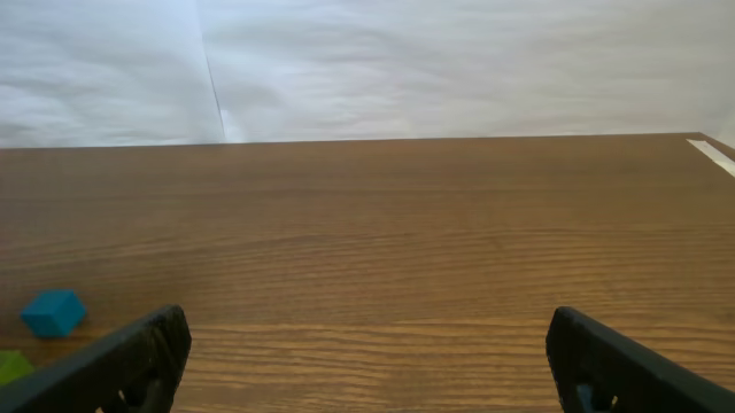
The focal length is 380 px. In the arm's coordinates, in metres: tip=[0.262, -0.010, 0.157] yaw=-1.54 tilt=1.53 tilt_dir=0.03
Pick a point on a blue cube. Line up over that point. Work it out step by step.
Blue cube: pixel (52, 312)
Where the gripper would land: below the image
Error right in the image ≈ -0.257 m
Error up in the image ≈ 0.139 m
Image right, in the arm's axes = (cos(yaw), sin(yaw)) = (cos(-1.54), sin(-1.54)) = (0.031, -1.000)
Image up, in the arm's axes = (-sin(yaw), cos(yaw)) = (1.000, 0.031)
Move = error right · image right + error up · image up = -0.257 · (0.031, -1.000) + 0.139 · (1.000, 0.031) = (0.131, 0.261) m
Target = tip + move = (0.262, -0.010) + (0.131, 0.261) = (0.393, 0.251) m
Length of the move = √(0.131² + 0.261²) = 0.292 m
Already lined up (within 0.02 m)? 0.292 ≥ 0.02, so no
